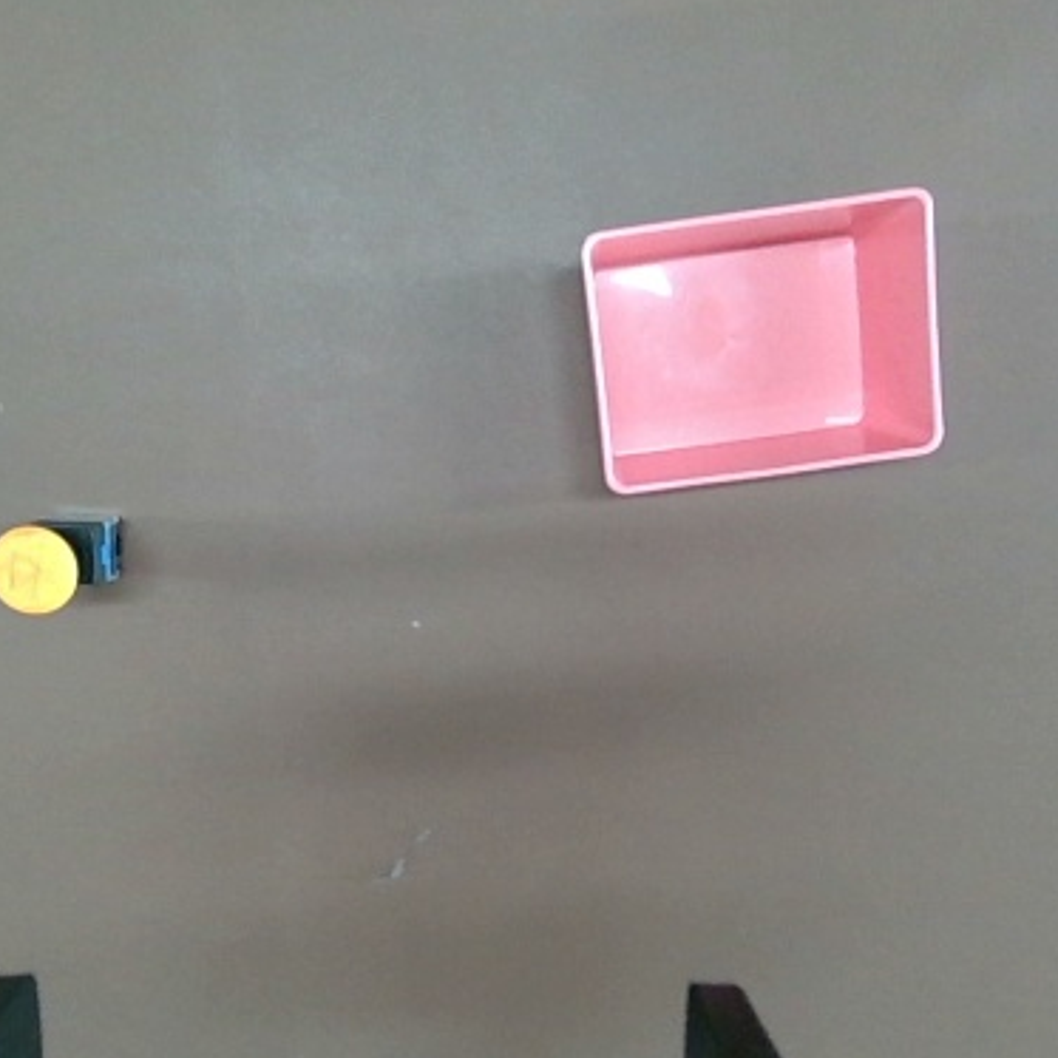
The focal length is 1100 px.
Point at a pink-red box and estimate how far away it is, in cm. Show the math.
Location: (770, 463)
Opposite edges: (592, 365), (936, 322)
Size in pixels = sqrt((936 - 592)^2 + (365 - 322)^2) = 347 px
Physical size: about 15.0 cm
Depth = focal length * physical size / size in pixels = 1100 * 15.0 / 347 = 47.6 cm
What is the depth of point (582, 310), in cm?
52.2
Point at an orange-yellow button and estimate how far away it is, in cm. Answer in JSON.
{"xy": [35, 565], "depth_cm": 47.3}
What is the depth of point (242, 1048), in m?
0.612
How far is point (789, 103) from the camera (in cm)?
50.0
